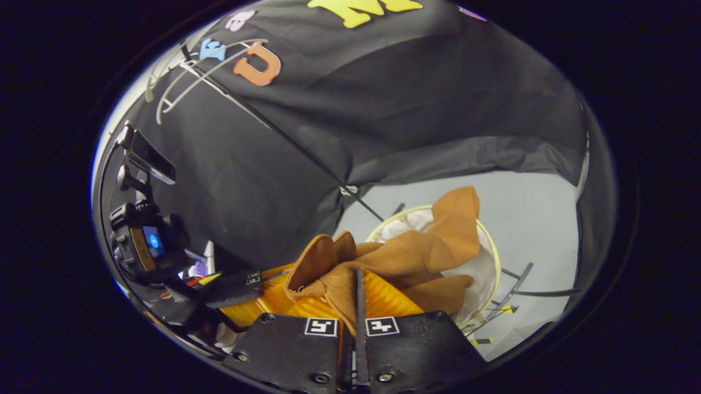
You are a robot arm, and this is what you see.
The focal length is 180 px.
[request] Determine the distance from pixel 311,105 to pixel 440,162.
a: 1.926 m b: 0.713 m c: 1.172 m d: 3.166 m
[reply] b
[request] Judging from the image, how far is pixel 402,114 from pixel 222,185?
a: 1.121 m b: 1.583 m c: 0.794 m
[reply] a
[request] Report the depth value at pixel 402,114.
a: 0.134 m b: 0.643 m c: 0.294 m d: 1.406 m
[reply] b
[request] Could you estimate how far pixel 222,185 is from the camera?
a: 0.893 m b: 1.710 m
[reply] a
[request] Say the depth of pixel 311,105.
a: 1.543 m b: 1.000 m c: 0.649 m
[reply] c
